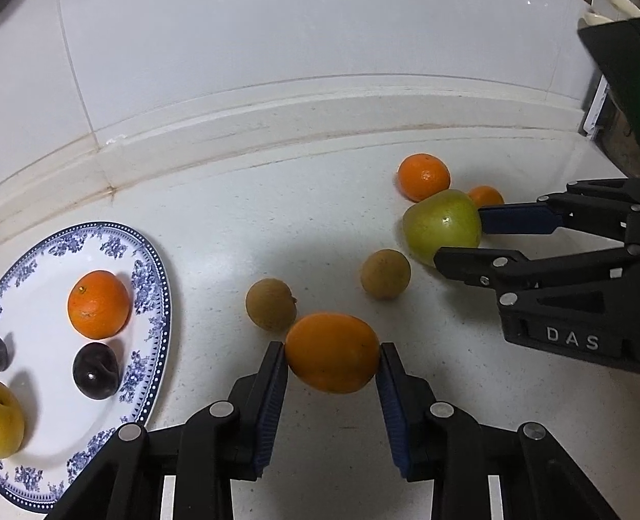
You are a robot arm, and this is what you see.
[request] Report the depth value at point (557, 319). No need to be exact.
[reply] 7 cm, roughly.
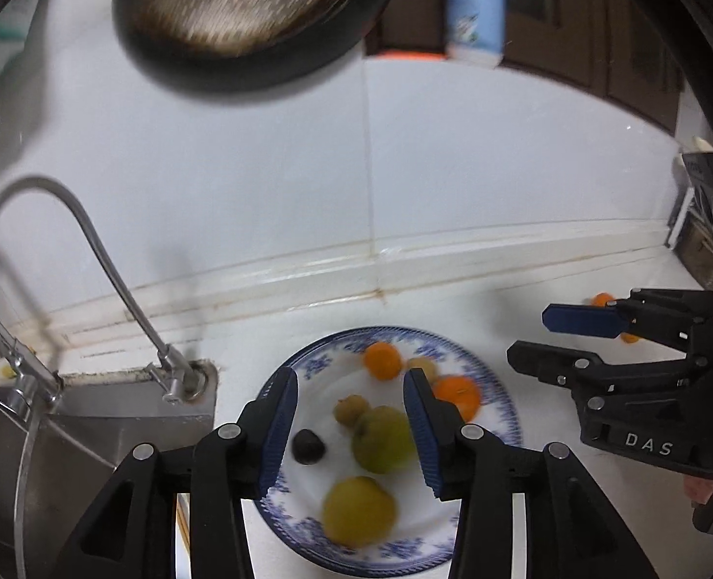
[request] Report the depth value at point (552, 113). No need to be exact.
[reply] 24 cm, roughly.
